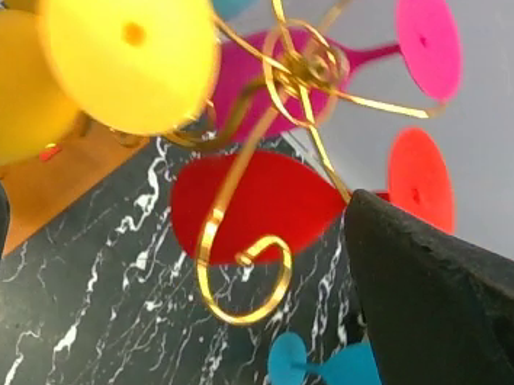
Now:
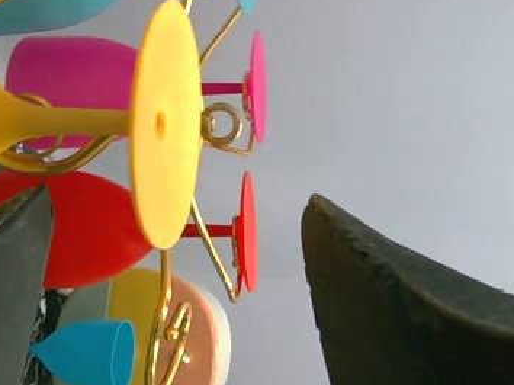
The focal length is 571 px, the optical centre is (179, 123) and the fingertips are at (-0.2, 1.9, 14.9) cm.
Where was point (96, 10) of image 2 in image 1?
[245, 0]
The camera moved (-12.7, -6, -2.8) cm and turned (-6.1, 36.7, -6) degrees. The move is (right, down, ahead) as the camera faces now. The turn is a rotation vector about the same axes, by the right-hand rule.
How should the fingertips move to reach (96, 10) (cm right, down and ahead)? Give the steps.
In image 1: (245, 0)
Lens distortion: small
Without the rotation = (245, 0) rotated by (6.1, -36.7, 6) degrees = (-136, -103)
Shift in x = -136 - 96 = -232 px
Pixels from centre = -136 - 179 = -315 px
Depth = (focal length * move right - pixels from centre * move ahead) / shift = (571 * (-12.7) - (-315) * (-2.8)) / (-232) = (-7251.7 - 882) / (-232) = -8133.7 / (-232) = 35.1 cm
Right of the camera = (x - centre x) * depth / focal length = (96 - 179) * 35.1 / 571 = -5.1 cm
Down from the camera = (y - centre y) * depth / focal length = (10 - 123) * 35.1 / 571 = -6.9 cm
Offset = (right, down, depth) - fingertips = (-5.1, -6.9, 35.1) - (-0.2, 1.9, 14.9) = (-4.9, -8.8, 20.2) cm
Is that point where the fingertips would close? no
